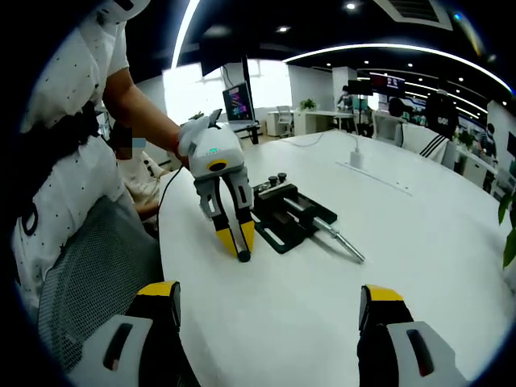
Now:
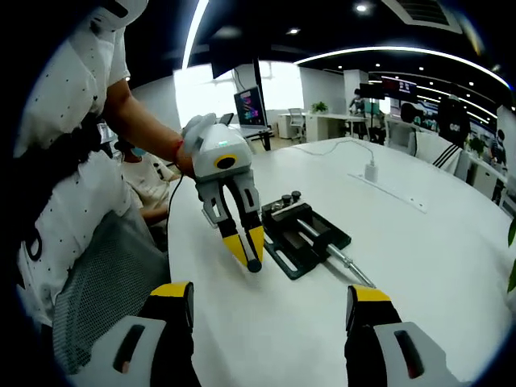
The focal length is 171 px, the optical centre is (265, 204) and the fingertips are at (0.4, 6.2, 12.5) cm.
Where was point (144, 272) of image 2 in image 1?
[136, 255]
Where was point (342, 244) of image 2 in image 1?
[328, 220]
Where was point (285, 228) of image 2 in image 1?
[273, 210]
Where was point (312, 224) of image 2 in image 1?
[298, 201]
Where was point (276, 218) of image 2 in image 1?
[263, 197]
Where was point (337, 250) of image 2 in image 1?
[323, 222]
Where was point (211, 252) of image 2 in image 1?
[204, 239]
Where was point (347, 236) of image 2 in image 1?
[334, 214]
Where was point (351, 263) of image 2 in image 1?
[337, 233]
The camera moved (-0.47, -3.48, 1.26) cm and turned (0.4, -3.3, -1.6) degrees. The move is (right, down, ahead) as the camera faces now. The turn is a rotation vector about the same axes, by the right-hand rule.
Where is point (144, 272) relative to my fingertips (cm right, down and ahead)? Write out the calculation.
In image 1: (136, 255)
Lens distortion: too large to triangulate
Estimated depth: about 23.0 cm
Right of the camera: about -21.5 cm
Down from the camera: about 12.1 cm
From the fingertips = (right, down, depth) - fingertips = (-21.5, 12.1, 23.0) - (0.4, 6.2, 12.5) = (-21.9, 5.9, 10.5) cm
If I closed now, would that point be between the fingertips? no
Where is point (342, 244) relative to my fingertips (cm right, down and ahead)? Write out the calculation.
In image 1: (328, 220)
Lens distortion: too large to triangulate
Estimated depth: about 27.5 cm
Right of the camera: about 13.4 cm
Down from the camera: about 7.2 cm
From the fingertips = (right, down, depth) - fingertips = (13.4, 7.2, 27.5) - (0.4, 6.2, 12.5) = (13.0, 1.0, 15.0) cm
If I closed now, would that point be between the fingertips? no
